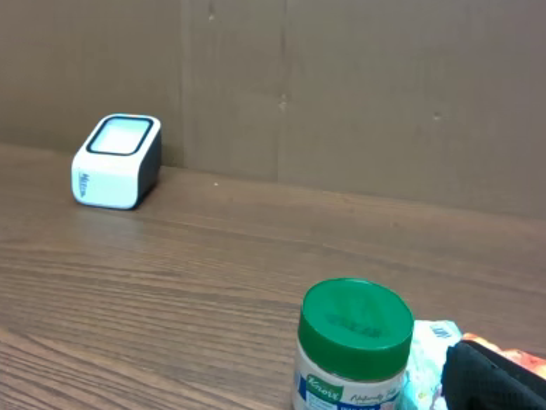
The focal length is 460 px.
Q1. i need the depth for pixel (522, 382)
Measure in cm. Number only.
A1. 7.7

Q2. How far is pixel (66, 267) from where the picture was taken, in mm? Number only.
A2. 437

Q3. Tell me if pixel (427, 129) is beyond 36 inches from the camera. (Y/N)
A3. N

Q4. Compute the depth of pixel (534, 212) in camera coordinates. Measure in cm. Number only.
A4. 58.4

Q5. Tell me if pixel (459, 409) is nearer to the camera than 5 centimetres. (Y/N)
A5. N

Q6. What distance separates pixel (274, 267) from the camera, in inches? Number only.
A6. 18.1

